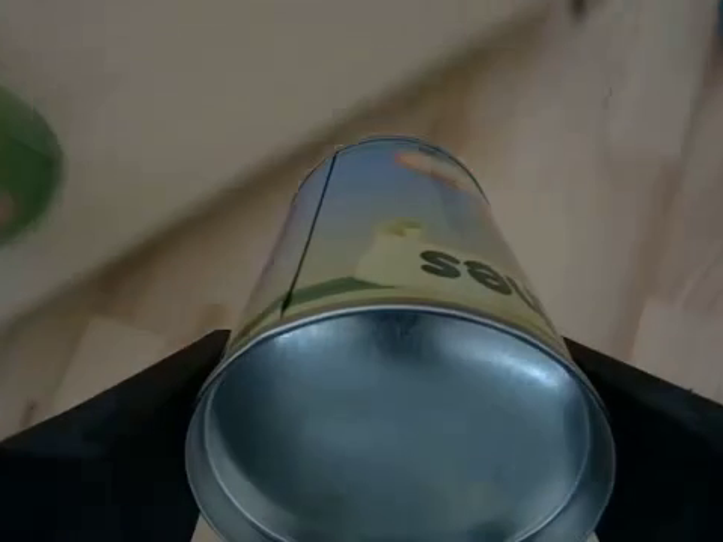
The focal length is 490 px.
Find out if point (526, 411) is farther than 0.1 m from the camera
No.

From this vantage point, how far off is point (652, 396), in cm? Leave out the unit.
7.7

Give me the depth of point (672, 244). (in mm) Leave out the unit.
273

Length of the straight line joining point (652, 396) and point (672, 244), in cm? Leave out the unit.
23.6

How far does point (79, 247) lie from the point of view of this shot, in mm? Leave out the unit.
204

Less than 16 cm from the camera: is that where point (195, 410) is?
Yes.

